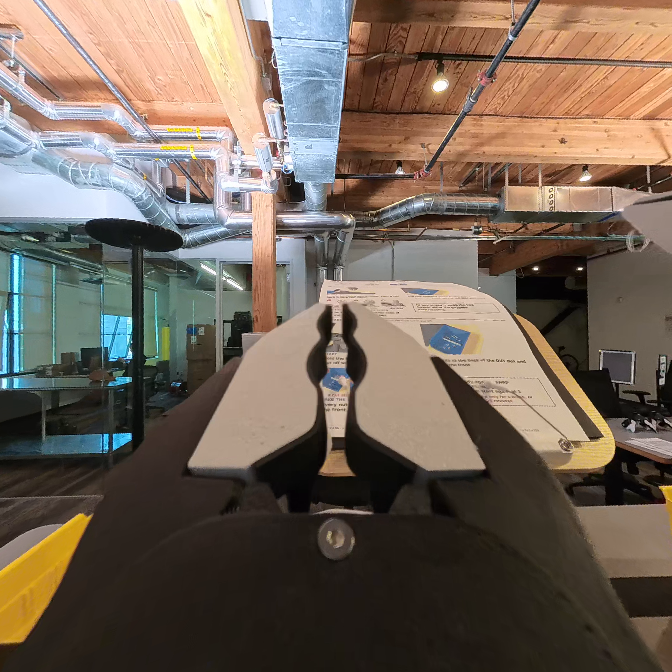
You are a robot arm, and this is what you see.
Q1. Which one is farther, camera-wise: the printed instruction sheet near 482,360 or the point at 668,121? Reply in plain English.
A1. The point at 668,121, I'd say.

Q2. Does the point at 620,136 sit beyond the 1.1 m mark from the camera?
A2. yes

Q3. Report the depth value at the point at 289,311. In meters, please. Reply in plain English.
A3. The point at 289,311 sits about 4.02 m away.

